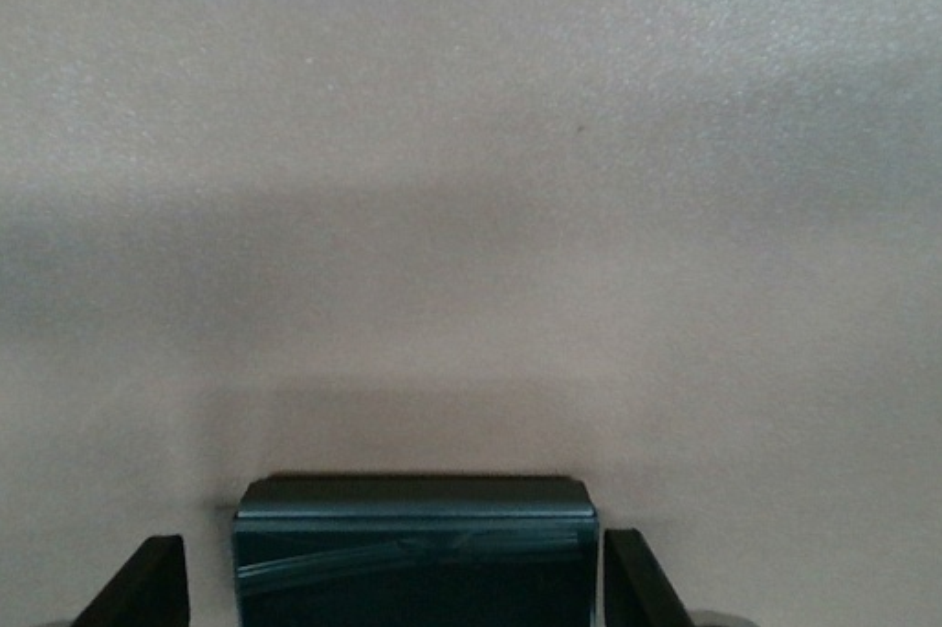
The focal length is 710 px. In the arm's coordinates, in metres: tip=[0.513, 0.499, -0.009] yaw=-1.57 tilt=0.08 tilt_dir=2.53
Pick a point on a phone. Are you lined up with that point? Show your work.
Phone: at (416, 596)
Spot straight below the gripper: (395, 545)
Error right in the image: about 0.007 m
Error up in the image: about 0.005 m (measured in the arm's xy plane; from this camera angle, the point appears below the landing spot)
Image right, in the arm's axes = (cos(yaw), sin(yaw)) = (cos(-1.57), sin(-1.57)) = (0.001, -1.000)
Image up, in the arm's axes = (-sin(yaw), cos(yaw)) = (1.000, 0.001)
Move = error right * image right + error up * image up = 0.007 * (0.001, -1.000) + 0.005 * (1.000, 0.001) = (0.005, -0.007) m
Target = tip + move = (0.513, 0.499) + (0.005, -0.007) = (0.518, 0.492) m
Length of the move = sqrt(0.005^2 + (-0.007)^2) = 0.009 m
Lined up (within 0.02 m)? 0.009 < 0.02, so yes
